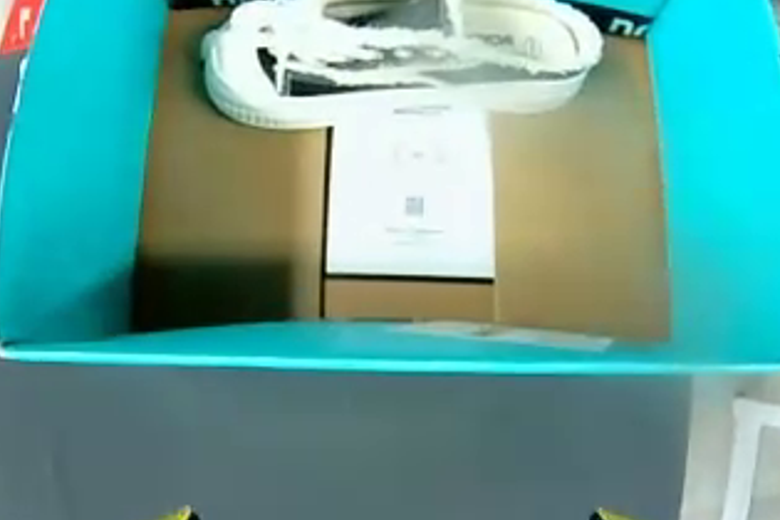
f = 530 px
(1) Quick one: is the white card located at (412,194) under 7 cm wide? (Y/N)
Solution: N.
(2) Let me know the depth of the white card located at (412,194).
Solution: About 35 cm.
